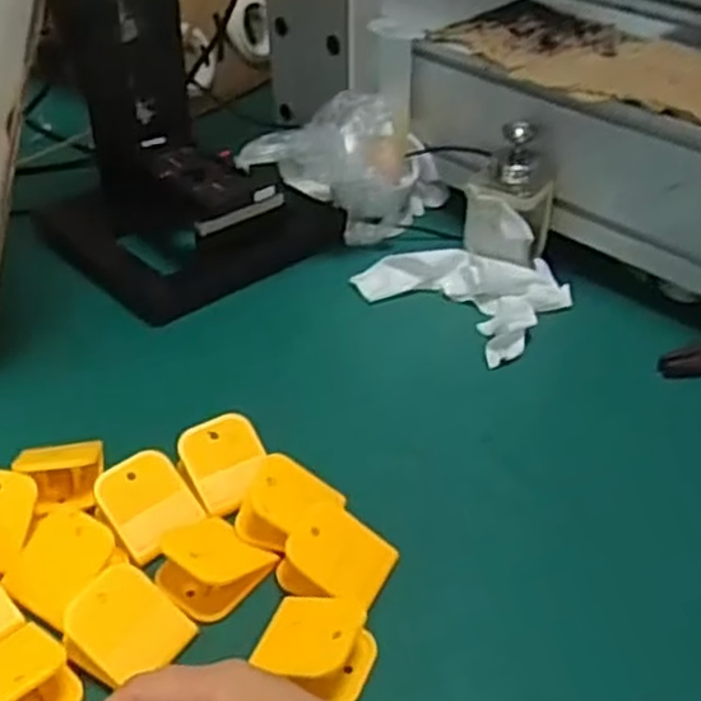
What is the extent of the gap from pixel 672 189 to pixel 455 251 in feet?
0.530

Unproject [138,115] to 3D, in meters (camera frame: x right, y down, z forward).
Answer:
(-0.173, -0.191, 0.710)

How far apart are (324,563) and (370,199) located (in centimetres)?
35.9

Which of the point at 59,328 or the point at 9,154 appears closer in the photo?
the point at 9,154

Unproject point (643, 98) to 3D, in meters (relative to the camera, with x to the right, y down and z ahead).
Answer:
(0.197, -0.169, 0.592)

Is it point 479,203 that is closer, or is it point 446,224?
point 479,203

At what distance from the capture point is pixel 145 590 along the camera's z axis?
42.6 cm

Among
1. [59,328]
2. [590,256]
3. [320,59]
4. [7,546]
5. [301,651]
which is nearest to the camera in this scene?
[301,651]

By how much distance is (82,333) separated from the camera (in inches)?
24.83

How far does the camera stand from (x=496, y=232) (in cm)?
66.2

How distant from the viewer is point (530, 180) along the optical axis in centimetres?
66.1

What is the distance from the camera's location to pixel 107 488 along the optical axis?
1.560 feet

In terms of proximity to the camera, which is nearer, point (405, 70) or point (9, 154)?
point (9, 154)

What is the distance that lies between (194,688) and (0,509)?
8.34 inches

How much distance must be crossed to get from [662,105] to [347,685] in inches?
16.56

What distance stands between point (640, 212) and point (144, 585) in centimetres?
43.8

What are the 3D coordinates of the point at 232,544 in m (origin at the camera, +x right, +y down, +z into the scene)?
(-0.063, 0.105, 0.461)

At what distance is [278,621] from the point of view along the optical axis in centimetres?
43.3

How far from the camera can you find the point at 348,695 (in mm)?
408

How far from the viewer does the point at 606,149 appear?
2.109 feet

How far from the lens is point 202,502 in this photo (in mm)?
490

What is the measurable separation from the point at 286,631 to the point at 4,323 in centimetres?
33.4

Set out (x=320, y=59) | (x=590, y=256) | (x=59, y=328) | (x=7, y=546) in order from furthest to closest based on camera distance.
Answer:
(x=320, y=59), (x=590, y=256), (x=59, y=328), (x=7, y=546)
